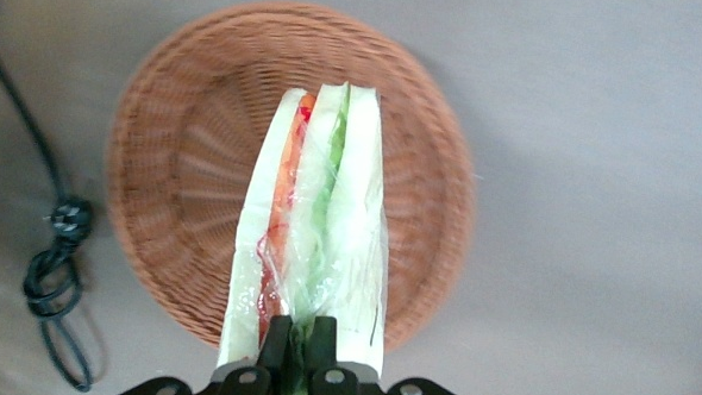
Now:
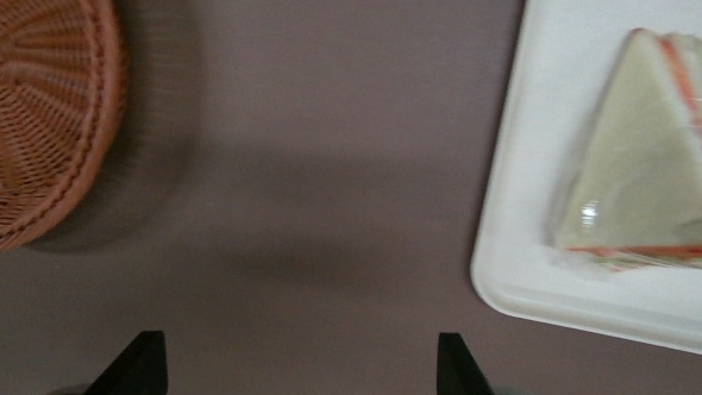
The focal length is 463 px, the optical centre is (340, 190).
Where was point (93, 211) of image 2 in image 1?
hidden
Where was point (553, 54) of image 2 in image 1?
out of view
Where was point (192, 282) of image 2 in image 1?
out of view
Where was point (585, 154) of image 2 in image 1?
out of view
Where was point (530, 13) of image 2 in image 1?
out of view
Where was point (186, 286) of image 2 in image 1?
out of view
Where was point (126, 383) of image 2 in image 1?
on the gripper
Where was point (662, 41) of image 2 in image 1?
out of view
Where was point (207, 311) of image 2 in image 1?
out of view
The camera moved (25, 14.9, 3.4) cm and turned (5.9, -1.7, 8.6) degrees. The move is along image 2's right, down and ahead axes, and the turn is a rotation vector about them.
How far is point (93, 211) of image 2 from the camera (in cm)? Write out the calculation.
Match in image 1: hidden, so can't triangulate
Estimated depth ≈ 37.9 cm
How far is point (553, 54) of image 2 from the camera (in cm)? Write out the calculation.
Match in image 1: out of view, so can't triangulate
Estimated depth ≈ 29.3 cm
